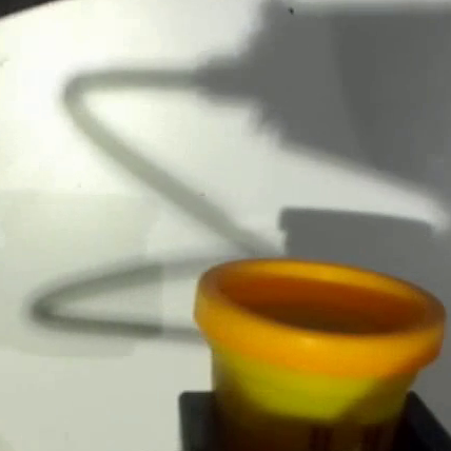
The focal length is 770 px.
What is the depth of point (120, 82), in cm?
27.0
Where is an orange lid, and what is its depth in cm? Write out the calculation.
Pixel: (360, 342)
Edge pixels: (196, 301), (443, 335)
Apparent size = sqrt((443 - 196)**2 + (335 - 301)**2) = 249 px
Actual size ~ 4.8 cm
Distance from the camera = focal length * actual size / apparent size = 770 * 4.8 / 249 = 14.8 cm
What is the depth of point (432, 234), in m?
0.277
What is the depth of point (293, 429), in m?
0.147
